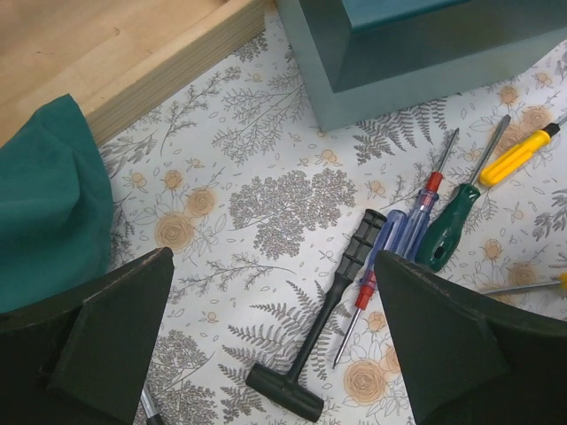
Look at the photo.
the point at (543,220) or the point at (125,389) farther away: point at (543,220)
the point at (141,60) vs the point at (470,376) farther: point at (141,60)
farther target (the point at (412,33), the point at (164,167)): point at (164,167)
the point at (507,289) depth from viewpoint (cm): 34.3
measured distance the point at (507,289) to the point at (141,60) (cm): 42.2
